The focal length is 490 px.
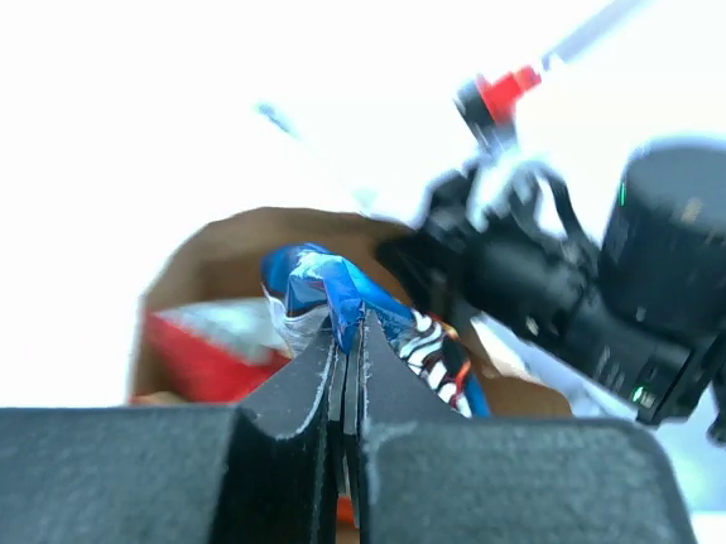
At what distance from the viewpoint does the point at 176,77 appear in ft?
2.40

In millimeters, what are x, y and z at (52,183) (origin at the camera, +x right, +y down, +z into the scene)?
(-418, -119, 668)

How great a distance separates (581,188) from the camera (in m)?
0.61

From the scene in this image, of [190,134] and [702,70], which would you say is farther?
[190,134]

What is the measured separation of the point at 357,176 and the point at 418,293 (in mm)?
573

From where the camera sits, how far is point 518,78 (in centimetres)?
21.1

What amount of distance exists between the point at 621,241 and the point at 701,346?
5.6cm

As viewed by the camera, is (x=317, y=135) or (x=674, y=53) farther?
(x=317, y=135)

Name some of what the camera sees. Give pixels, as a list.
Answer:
- white-and-red packet (206,337)

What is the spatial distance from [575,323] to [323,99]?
28.43 inches

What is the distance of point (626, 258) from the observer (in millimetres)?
185

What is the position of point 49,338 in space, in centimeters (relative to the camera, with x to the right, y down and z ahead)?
(-34.2, 7.3, 54.4)

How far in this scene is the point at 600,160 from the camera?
0.58 metres

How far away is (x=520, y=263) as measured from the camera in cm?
24.6

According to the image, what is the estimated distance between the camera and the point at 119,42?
0.63 meters

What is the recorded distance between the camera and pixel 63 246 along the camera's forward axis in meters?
0.62

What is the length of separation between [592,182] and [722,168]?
46.8 cm

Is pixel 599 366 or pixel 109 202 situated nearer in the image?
pixel 599 366
